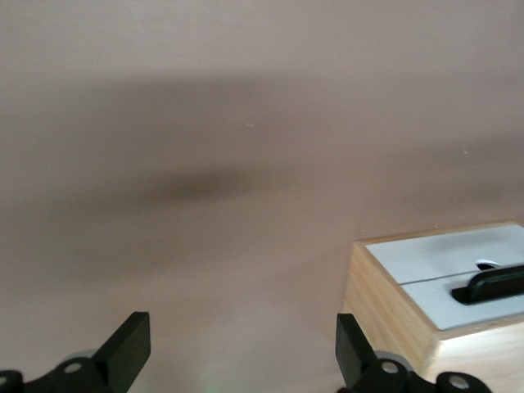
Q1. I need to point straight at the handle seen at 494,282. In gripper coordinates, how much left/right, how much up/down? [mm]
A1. right: 305 mm; down: 64 mm

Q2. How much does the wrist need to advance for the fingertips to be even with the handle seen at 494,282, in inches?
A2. about 9.2 in

